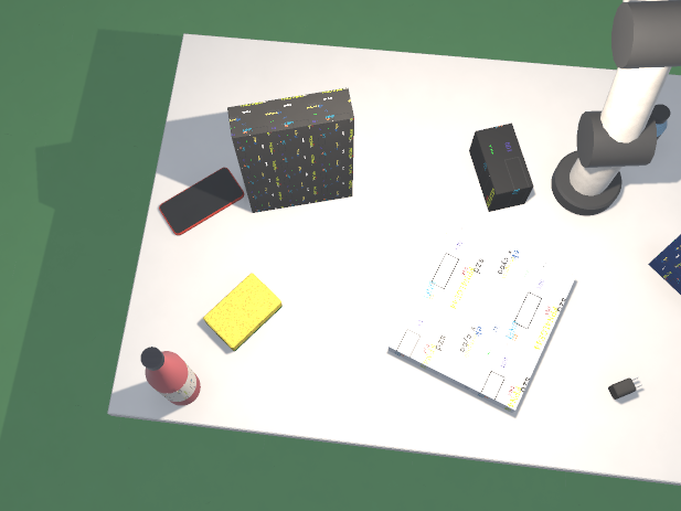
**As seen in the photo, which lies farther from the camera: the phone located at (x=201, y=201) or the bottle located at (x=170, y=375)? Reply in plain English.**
Probably the phone.

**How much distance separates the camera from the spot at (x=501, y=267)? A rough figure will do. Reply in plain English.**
Around 1.4 m.

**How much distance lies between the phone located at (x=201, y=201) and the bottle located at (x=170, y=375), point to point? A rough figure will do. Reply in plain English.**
About 0.4 m.

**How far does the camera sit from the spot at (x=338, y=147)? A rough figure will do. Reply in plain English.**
It's 1.3 m away.

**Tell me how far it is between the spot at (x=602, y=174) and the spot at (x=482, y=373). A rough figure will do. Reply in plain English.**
roughly 0.4 m

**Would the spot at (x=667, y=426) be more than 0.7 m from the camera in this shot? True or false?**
true

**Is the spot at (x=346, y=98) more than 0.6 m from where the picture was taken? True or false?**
true

